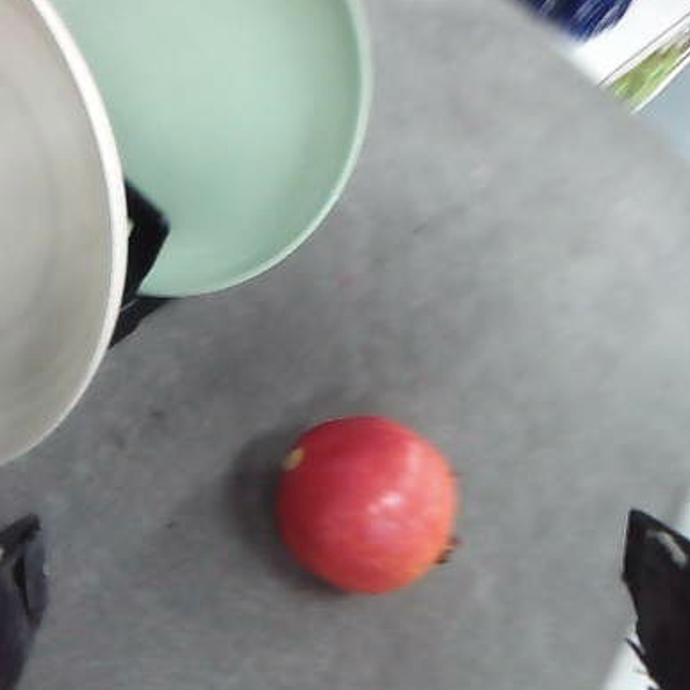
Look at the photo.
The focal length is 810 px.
Does the fruit @ (368, 496) have a width larger than 0.03 m? (Y/N)
Answer: Y.
What's the z-distance of the fruit @ (368, 496) from the camera?
Answer: Around 0.346 m.
What is the depth value of the green plate @ (216, 27)?
Answer: Around 0.402 m.
